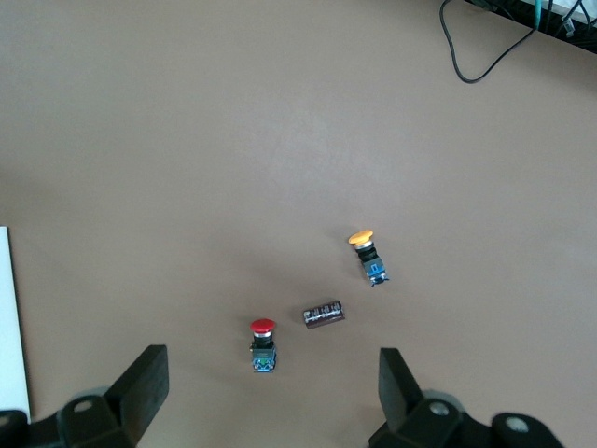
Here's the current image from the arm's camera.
the surface at <78, 174> depth (from camera) - 59.0 cm
the surface at <493, 247> depth estimate - 56.2 cm
distance between the surface at <482, 382> and the surface at <78, 174> - 74.2 cm
the surface at <319, 275> distance from lens - 58.1 cm
distance between the surface at <319, 275> and the surface at <485, 27> - 45.6 cm
